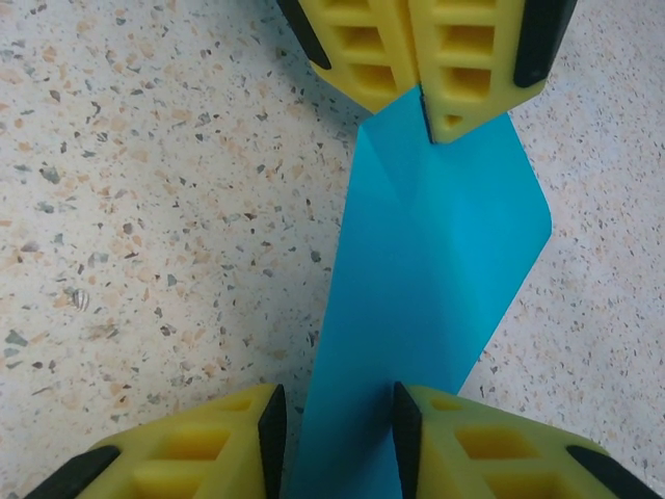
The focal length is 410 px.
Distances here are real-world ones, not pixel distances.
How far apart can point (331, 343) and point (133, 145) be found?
0.07 m

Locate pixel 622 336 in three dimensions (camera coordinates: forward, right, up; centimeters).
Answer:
(19.4, 13.9, -4.0)

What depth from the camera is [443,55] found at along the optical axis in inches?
3.12

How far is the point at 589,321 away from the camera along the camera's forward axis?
18.3cm

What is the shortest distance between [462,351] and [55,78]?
0.456 ft

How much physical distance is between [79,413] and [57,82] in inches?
3.13

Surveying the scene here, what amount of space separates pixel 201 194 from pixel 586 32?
10.00 inches

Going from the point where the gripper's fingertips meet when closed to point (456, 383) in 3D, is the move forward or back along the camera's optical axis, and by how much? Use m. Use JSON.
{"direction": "forward", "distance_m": 0.040}

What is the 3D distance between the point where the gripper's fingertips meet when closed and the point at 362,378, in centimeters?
0.8

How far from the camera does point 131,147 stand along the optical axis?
0.10m

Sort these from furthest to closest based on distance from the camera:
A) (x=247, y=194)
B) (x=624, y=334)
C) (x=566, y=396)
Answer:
(x=624, y=334) → (x=566, y=396) → (x=247, y=194)

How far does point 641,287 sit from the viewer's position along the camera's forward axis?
21.1 cm

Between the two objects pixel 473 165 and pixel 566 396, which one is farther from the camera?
pixel 566 396

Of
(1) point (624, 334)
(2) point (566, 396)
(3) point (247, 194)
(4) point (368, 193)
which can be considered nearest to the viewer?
(4) point (368, 193)

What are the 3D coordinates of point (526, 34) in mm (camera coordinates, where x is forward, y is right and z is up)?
(68, 32, 37)

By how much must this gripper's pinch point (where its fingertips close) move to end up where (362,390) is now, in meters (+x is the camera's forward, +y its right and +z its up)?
(0.003, 0.005, 0.002)

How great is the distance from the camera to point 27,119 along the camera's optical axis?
9.5 cm

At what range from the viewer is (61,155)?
0.319 ft

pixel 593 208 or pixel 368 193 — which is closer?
pixel 368 193

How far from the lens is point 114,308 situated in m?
0.10

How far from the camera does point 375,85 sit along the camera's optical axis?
0.10 metres

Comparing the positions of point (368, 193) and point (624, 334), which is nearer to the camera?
point (368, 193)

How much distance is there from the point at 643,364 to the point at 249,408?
0.682 feet

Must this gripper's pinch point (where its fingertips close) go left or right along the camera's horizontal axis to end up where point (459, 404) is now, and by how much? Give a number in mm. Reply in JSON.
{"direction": "right", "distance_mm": 22}

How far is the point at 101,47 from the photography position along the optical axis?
0.11 m

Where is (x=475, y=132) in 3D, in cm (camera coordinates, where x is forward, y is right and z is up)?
(12.8, 4.5, 3.8)

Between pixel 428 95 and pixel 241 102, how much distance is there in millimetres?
59
